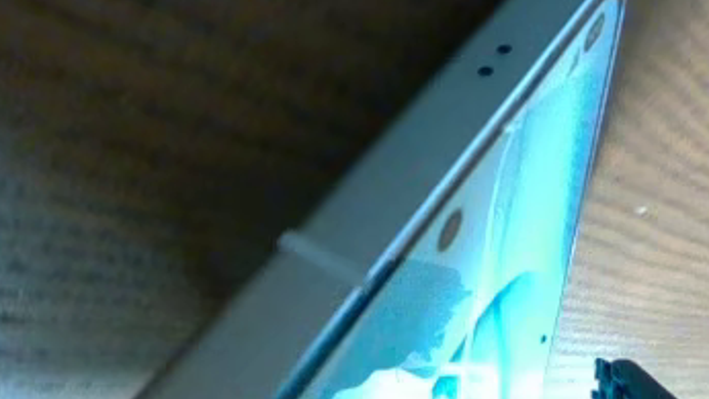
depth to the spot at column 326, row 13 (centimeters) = 5.9
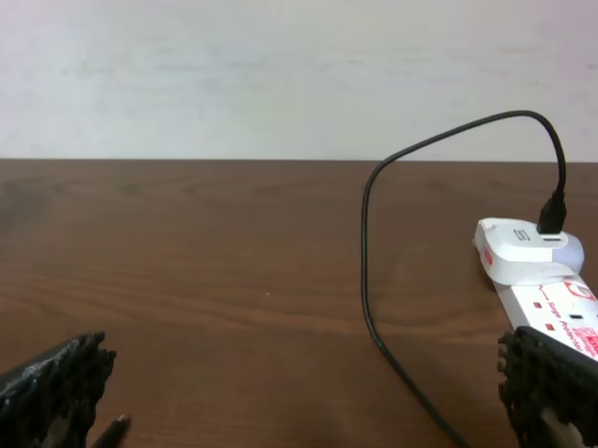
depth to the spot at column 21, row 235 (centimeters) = 48.5
